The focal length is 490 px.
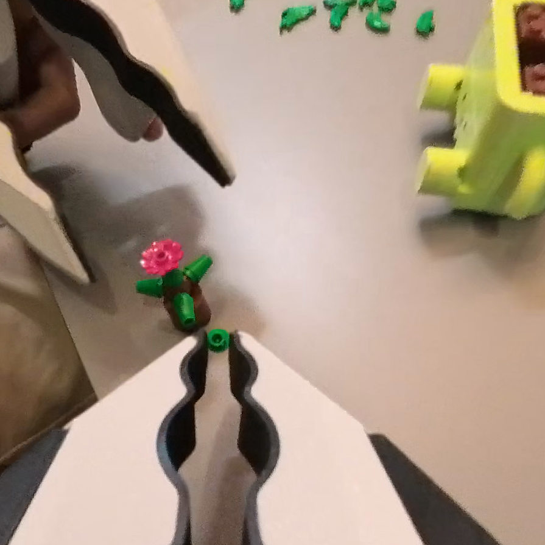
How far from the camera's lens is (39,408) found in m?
0.312

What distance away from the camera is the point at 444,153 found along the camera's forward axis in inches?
7.65

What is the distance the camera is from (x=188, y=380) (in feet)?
0.355

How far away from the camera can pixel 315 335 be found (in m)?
0.182

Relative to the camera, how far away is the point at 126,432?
8.7 centimetres

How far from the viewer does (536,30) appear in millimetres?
196

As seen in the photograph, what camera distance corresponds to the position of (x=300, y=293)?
19.6 centimetres

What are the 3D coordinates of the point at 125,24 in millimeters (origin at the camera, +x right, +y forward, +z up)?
(-50, 179, 78)

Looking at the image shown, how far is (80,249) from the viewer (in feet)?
0.763

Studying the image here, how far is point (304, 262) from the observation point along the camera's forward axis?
0.205 meters
